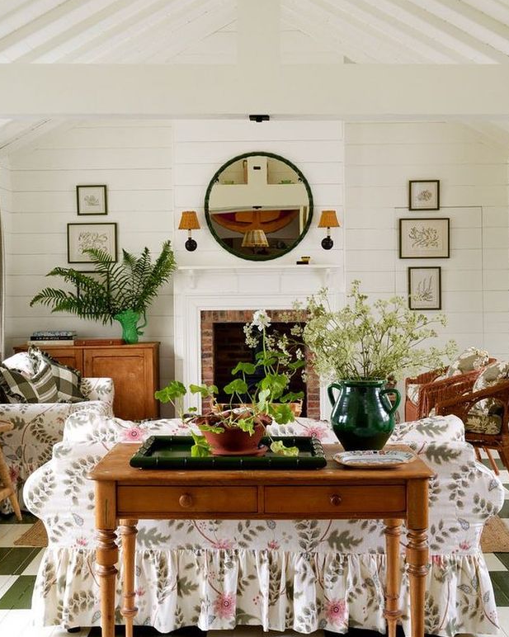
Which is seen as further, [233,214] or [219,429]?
[233,214]

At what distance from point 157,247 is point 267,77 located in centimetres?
381

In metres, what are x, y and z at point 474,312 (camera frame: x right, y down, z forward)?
(2.04, -0.06, 7.83)

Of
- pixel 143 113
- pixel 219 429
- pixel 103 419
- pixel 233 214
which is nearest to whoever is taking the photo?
pixel 219 429

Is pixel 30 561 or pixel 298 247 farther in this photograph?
pixel 298 247

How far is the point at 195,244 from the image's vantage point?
25.3ft

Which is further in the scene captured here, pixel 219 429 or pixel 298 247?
pixel 298 247

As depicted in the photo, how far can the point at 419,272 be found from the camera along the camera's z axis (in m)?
7.82

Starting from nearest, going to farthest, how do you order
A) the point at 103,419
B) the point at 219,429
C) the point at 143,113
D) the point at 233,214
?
the point at 219,429, the point at 103,419, the point at 143,113, the point at 233,214

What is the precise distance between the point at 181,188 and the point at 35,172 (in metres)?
1.43

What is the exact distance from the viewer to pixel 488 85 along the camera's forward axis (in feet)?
14.3

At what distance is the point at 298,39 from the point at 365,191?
1527 mm

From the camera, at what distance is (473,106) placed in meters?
4.37

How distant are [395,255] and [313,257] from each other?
788 millimetres

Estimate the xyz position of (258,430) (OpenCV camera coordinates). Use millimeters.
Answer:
(14, 388, 2970)

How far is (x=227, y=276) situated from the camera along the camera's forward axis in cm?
770

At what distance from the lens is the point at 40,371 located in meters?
6.41

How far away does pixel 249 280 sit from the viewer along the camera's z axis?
303 inches

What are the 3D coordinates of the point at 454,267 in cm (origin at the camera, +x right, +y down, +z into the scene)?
(187, -48, 783)

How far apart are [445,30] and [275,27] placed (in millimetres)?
1704

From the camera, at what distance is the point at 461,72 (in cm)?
435

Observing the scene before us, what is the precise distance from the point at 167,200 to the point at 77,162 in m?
0.94

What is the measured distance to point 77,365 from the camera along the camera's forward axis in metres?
7.34
